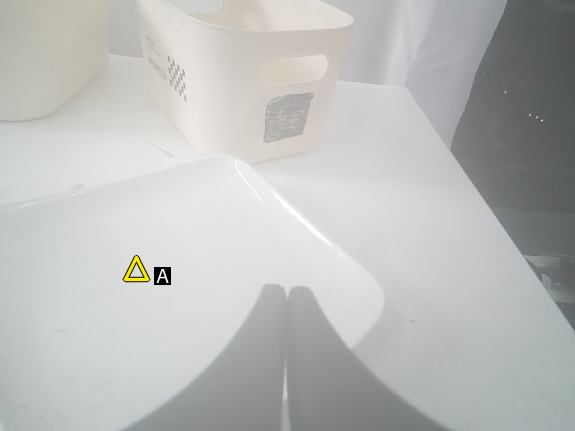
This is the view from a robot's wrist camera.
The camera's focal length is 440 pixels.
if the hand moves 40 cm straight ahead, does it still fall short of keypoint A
nope
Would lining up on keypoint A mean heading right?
nope
